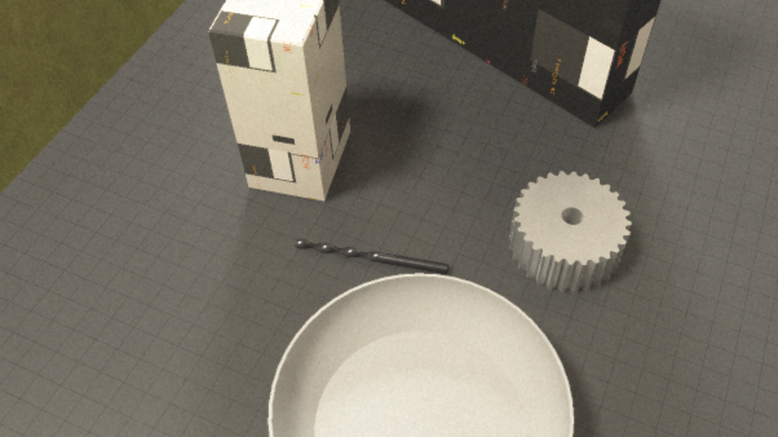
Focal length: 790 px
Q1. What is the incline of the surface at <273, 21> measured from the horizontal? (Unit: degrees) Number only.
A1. 0

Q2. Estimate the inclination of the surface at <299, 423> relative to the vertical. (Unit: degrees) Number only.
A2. 43

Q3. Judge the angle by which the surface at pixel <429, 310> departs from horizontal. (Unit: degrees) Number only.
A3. 49

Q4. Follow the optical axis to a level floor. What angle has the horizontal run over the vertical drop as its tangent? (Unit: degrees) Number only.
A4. 36

